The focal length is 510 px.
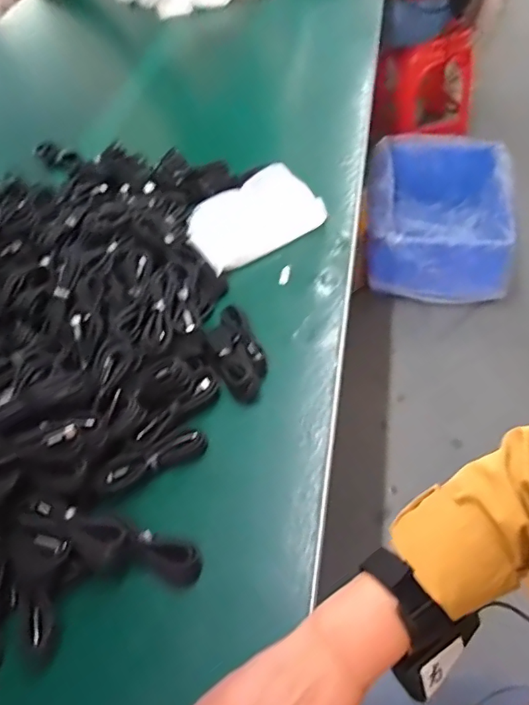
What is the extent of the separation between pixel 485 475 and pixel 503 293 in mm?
1348

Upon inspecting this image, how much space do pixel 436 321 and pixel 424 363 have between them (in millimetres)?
171

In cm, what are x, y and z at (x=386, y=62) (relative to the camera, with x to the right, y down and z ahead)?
(44.0, -103.8, 178.6)

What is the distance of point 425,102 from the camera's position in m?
2.003

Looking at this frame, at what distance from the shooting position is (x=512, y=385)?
1396 millimetres

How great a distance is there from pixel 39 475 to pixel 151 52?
137.5cm

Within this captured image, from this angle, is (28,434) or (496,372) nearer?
(28,434)

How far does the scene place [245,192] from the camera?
73.6 centimetres

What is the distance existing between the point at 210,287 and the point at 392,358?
2.890ft

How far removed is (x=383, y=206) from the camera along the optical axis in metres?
1.520

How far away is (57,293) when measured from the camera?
1.927ft

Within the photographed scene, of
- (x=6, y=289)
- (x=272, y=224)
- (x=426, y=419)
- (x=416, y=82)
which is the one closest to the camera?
(x=6, y=289)

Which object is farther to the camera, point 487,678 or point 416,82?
point 416,82

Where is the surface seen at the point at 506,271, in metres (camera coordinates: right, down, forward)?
(0.728, -0.244, 1.461)

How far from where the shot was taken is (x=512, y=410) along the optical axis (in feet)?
4.383

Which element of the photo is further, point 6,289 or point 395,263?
point 395,263

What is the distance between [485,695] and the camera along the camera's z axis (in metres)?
0.429

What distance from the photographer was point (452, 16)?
1723 mm

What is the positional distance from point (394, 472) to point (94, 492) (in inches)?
35.81

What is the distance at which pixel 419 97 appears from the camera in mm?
1958

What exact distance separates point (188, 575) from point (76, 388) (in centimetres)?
20.3

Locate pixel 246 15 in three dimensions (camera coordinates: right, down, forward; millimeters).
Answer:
(-45, -904, 1376)

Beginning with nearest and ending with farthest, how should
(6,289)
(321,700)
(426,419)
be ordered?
(321,700) < (6,289) < (426,419)
